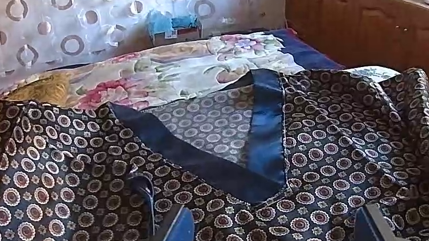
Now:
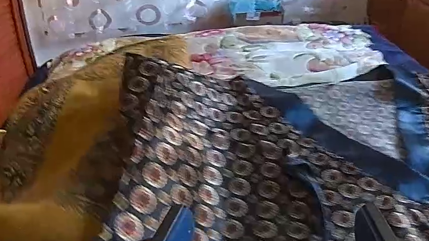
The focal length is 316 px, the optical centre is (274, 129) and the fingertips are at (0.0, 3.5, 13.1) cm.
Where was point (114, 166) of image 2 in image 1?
out of view
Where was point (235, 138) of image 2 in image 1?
[94, 160]
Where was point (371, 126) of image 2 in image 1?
[222, 134]
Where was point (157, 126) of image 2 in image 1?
[13, 158]
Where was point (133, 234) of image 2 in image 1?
out of view
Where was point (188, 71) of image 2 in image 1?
[57, 107]
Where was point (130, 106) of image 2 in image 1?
out of view
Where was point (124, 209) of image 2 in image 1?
out of view
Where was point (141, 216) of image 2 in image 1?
[0, 228]
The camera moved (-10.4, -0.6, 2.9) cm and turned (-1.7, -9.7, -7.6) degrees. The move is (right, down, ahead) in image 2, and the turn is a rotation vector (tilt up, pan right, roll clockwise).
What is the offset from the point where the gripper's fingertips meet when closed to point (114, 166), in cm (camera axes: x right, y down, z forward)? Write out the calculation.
In image 1: out of view, so can't triangulate
Estimated depth ≈ 17.8 cm
Right of the camera ≈ -10.0 cm
Down from the camera ≈ 2.3 cm
Offset = (right, down, depth) − fingertips = (-10.0, 2.3, 17.8) − (0.0, 3.5, 13.1) = (-10.0, -1.2, 4.7) cm
Between the fingers? no
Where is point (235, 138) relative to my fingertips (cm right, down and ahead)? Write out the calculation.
In image 1: (94, 160)
Lens distortion: too large to triangulate
Estimated depth ≈ 29.1 cm
Right of the camera = (x − centre x) × depth / focal length = (235 − 274) × 29.1 / 316 = -3.6 cm
Down from the camera = (y − centre y) × depth / focal length = (138 − 129) × 29.1 / 316 = 0.8 cm
Offset = (right, down, depth) − fingertips = (-3.6, 0.8, 29.1) − (0.0, 3.5, 13.1) = (-3.6, -2.7, 16.0) cm
Between the fingers? no
